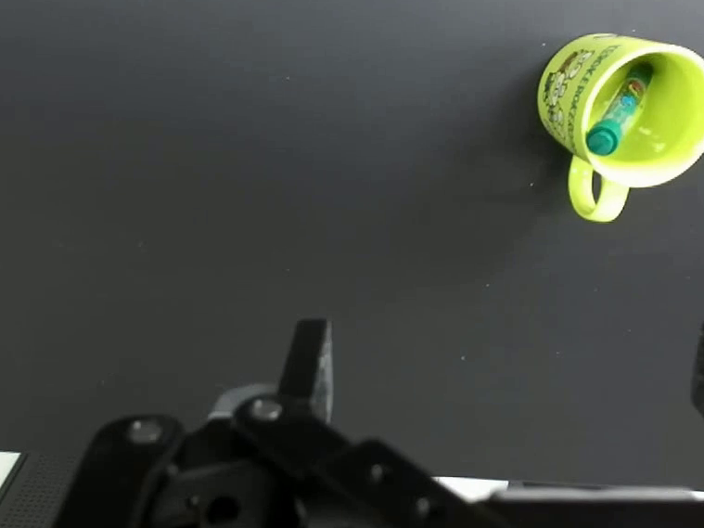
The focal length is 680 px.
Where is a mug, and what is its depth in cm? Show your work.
Pixel: (570, 94)
Opposite edges: (577, 39), (670, 179)
Apparent span = sqrt((670 - 577)^2 + (179 - 39)^2) = 168 px
Real span: about 11.3 cm
Depth = focal length * real span / apparent span = 680 * 11.3 / 168 = 45.7 cm
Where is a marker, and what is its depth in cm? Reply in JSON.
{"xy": [627, 105], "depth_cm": 42.2}
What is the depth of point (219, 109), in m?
0.476
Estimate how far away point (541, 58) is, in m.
0.484
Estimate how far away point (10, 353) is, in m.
0.532
